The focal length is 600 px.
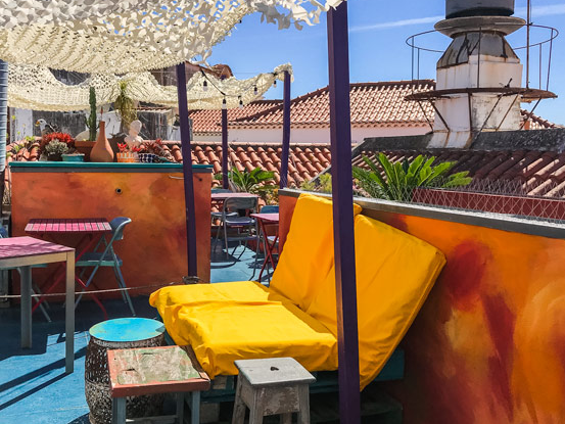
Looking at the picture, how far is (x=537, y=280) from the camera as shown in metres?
2.34

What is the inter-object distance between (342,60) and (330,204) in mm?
1290

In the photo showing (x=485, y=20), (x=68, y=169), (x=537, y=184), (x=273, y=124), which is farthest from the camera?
(x=273, y=124)

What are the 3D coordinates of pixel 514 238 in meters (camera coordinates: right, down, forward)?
(0.94, 0.11, 2.48)

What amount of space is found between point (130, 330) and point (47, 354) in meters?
1.42

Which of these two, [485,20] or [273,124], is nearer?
[485,20]

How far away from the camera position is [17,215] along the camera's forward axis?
5.60 meters

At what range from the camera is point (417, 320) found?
3.15 meters

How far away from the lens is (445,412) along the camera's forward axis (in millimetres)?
2868

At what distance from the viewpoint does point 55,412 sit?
330cm

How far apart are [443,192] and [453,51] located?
908 cm

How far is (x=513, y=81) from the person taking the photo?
11.9m

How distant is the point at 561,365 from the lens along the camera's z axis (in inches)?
86.6

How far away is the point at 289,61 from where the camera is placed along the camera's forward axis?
31.3 ft

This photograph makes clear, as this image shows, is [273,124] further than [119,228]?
Yes

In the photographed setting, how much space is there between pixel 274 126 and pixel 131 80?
1219 centimetres

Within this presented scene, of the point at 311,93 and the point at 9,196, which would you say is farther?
the point at 311,93

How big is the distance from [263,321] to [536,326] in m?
1.40

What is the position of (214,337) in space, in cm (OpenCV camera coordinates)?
(-33, 60, 286)

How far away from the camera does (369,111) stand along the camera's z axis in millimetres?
21039

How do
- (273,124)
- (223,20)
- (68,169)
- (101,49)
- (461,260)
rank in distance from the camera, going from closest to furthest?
(461,260) → (223,20) → (101,49) → (68,169) → (273,124)

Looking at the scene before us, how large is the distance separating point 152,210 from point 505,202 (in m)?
3.34

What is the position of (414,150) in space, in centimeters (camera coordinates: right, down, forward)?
(252, -117, 1163)
